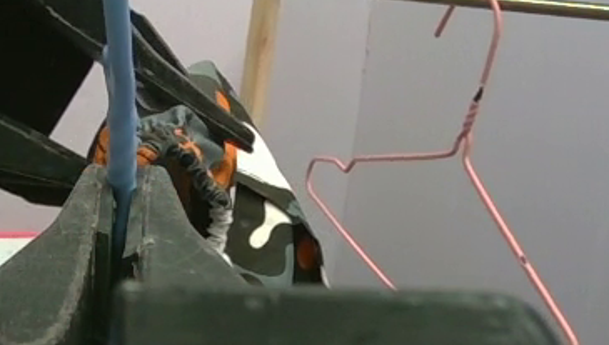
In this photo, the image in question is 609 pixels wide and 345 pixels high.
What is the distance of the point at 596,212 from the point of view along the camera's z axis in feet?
2.741

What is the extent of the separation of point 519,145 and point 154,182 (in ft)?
2.697

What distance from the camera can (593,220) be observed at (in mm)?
838

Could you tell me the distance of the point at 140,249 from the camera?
94 millimetres

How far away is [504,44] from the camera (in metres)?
0.912

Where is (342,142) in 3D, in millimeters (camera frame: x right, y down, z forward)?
(51, -46, 1104)

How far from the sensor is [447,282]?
98.9 centimetres

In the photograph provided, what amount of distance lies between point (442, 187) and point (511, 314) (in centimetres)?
96.7

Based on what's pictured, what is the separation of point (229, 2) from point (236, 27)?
0.114 feet

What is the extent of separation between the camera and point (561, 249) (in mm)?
867

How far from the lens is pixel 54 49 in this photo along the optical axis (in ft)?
0.685

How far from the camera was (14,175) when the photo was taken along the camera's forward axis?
0.667 ft

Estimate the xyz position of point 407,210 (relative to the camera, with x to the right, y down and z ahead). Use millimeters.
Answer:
(133, 49, 1038)

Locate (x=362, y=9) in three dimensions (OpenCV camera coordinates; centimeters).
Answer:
(8.1, -23.8, 106.8)

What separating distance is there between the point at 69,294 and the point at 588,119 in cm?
83.0

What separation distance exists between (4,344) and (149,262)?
4.8 cm

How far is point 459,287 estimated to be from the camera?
97.7 centimetres

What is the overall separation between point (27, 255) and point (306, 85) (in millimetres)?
963
